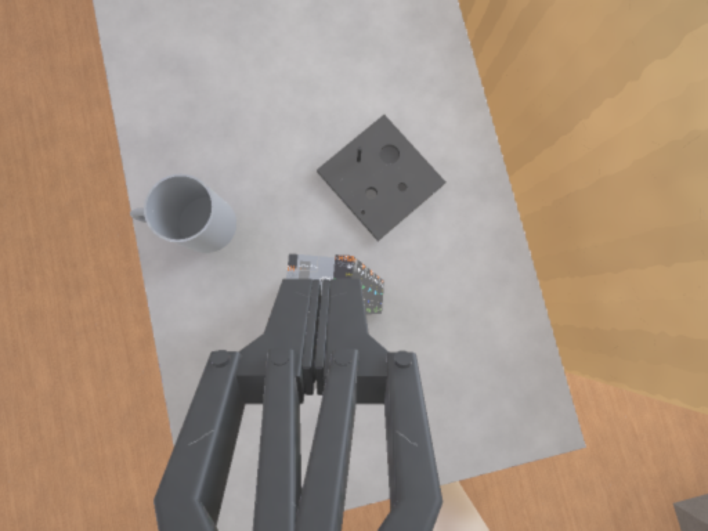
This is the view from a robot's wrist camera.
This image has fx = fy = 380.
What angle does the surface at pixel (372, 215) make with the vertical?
About 89°.

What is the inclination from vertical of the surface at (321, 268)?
About 90°.

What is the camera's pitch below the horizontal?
About 84°.

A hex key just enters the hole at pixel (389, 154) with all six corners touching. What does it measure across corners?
About 0.03 m.

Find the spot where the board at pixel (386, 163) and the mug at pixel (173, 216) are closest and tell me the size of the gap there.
About 0.14 m.

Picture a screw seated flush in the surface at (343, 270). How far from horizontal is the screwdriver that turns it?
About 79°.

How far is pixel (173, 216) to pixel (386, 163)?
About 0.33 m.

